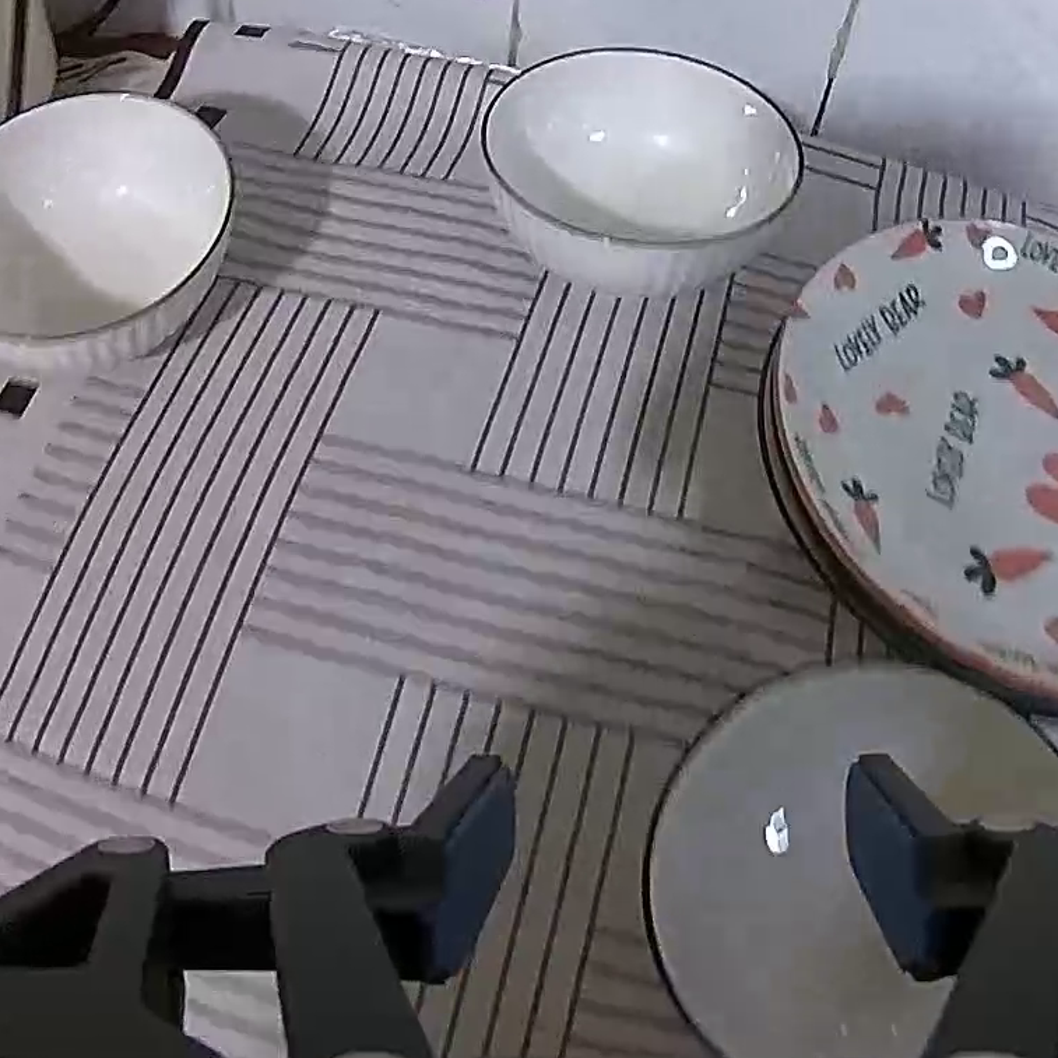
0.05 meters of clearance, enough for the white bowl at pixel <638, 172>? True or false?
False.

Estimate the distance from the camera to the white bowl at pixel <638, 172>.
0.407 meters.

